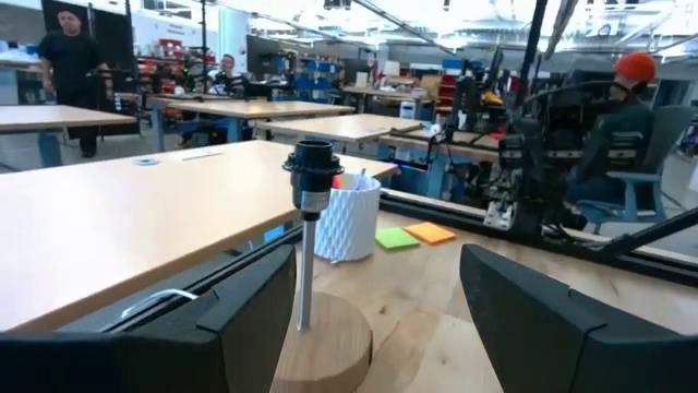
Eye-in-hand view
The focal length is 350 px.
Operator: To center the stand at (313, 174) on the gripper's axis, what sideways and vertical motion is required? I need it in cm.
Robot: In the end effector's frame, pointing the fingers straight at the stand at (313, 174) calls for a shift of 4.2 cm left and 2.6 cm down.
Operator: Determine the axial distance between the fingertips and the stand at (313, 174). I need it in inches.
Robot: Projected onto the approach axis, the distance from the fingertips to the stand at (313, 174) comes to 7.4 in.
